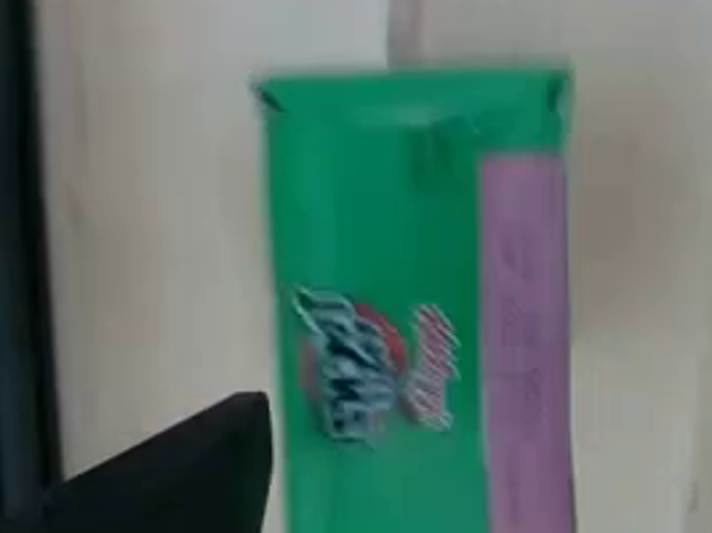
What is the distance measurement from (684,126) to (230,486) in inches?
6.46

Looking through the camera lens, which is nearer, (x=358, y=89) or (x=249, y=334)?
(x=358, y=89)

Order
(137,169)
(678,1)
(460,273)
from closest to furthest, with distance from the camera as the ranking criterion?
1. (460,273)
2. (678,1)
3. (137,169)

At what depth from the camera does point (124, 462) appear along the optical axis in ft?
0.290

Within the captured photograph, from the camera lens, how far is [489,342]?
0.351ft

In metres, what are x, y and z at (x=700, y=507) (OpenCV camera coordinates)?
(0.096, 0.067, 0.231)

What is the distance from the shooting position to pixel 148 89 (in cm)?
24.6

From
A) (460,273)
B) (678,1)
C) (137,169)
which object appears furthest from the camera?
(137,169)

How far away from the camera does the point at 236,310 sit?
252mm

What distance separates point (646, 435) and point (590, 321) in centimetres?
3.6

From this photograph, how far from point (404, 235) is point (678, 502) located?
0.167 m

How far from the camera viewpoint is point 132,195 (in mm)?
253

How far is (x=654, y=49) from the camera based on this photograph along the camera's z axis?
21.1 cm

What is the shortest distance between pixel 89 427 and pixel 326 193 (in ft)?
0.624

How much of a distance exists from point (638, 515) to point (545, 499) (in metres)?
0.142

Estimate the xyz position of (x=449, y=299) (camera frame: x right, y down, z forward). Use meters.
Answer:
(0.012, 0.004, 0.106)

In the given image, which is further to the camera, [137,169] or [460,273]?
[137,169]

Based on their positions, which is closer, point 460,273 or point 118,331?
point 460,273

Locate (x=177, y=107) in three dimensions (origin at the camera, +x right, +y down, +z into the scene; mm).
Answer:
(-48, -44, 245)

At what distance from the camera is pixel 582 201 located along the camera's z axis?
0.223 m

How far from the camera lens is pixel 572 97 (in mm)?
218

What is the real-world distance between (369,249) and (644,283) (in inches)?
5.41

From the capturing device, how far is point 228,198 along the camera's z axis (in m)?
0.246
